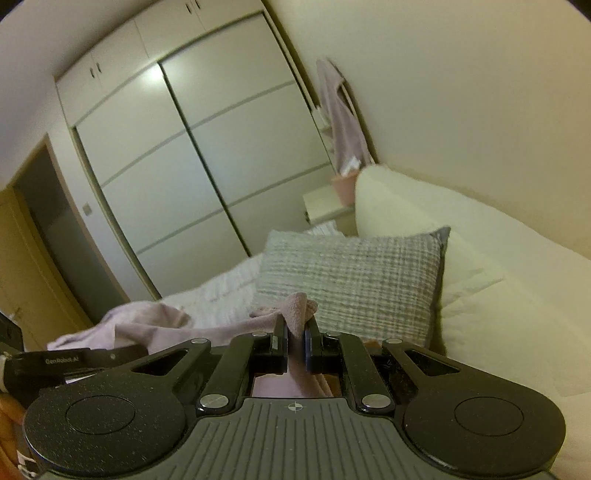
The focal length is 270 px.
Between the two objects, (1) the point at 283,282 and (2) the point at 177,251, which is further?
(2) the point at 177,251

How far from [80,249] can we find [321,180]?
7.639ft

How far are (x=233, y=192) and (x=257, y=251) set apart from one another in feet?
1.568

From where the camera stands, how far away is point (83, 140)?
5.362ft

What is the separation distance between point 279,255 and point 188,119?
5.263ft

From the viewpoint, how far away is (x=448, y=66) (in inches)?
14.87

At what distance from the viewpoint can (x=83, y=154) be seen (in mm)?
1695

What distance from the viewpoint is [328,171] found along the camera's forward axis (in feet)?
6.274

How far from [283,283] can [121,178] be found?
1.878m

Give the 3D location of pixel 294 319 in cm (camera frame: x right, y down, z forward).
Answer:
(0.2, 2.9, 11.3)

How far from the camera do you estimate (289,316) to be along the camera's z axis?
4.50 inches

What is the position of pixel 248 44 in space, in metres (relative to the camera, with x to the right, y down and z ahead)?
(-0.296, -1.465, 1.547)

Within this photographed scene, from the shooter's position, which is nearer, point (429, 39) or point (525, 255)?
point (525, 255)

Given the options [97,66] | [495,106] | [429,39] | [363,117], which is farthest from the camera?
[97,66]

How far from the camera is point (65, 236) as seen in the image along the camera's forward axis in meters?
2.074

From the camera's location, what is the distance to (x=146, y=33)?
1.358 metres

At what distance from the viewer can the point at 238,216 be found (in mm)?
1983

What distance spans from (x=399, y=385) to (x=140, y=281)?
2350mm

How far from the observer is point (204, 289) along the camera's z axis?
3.660 ft

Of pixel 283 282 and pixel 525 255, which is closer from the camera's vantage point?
pixel 525 255

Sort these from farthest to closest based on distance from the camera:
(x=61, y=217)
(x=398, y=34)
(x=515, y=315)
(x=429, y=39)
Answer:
(x=61, y=217)
(x=398, y=34)
(x=429, y=39)
(x=515, y=315)

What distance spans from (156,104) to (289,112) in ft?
3.189

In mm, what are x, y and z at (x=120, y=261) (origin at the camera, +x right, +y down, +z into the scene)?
(-1393, 85, 1967)
